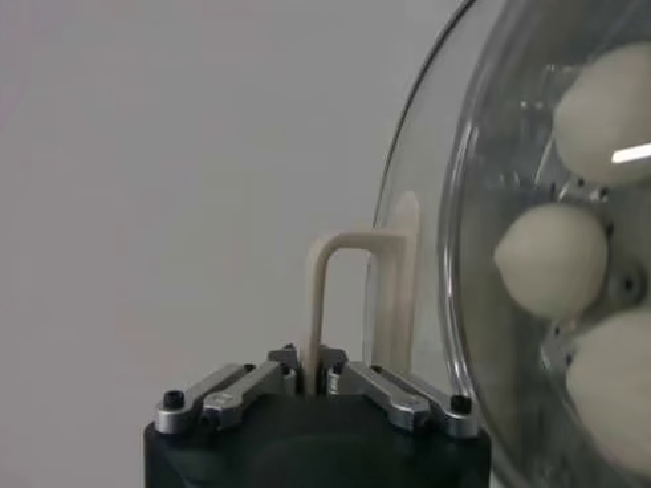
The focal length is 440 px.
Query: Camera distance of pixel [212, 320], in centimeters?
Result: Around 55.2 cm.
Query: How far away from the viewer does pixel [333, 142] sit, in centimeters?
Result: Around 58.3 cm.
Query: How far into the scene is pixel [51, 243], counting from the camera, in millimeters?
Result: Around 538 mm.
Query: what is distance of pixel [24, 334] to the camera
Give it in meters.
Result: Around 0.527 m.
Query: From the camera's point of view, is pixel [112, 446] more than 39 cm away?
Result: Yep.
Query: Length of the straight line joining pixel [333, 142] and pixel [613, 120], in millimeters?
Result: Around 366 mm.
